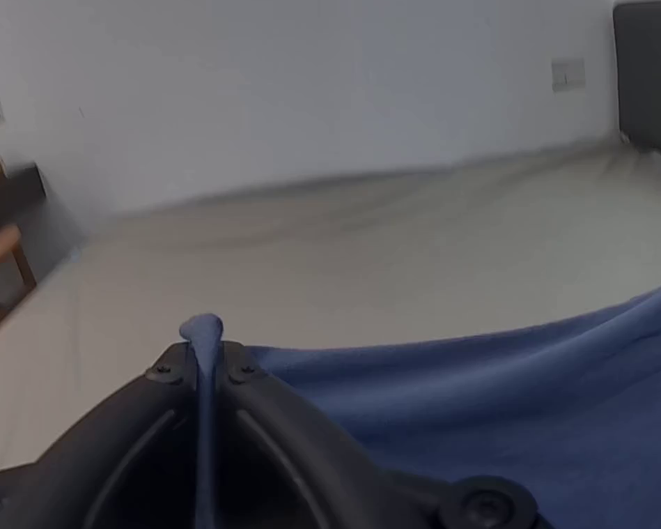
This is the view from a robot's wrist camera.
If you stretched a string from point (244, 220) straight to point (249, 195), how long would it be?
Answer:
Straight line: 0.19 meters.
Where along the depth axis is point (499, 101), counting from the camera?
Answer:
Approximately 1.24 meters.
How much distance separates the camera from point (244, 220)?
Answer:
Depth: 1.10 meters.
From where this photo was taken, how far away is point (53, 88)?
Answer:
Looks like 1.01 meters.
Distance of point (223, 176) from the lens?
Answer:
It's roughly 1.25 meters from the lens.
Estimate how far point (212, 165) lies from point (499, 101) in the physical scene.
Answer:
That's roughly 1.01 meters.
